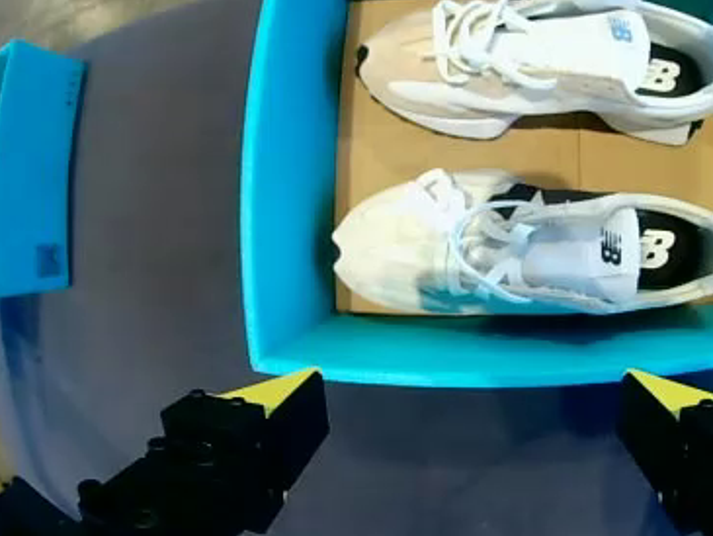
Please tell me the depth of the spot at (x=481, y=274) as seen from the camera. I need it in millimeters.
Approximately 236 mm
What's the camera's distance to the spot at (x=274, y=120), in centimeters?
Approximately 23.7 cm
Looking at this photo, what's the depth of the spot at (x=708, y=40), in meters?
Approximately 0.171 m
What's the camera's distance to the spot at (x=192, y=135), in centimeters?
Approximately 39.5 cm
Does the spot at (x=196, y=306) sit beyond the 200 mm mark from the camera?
Yes
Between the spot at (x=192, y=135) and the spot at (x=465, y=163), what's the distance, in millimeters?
Approximately 282 mm
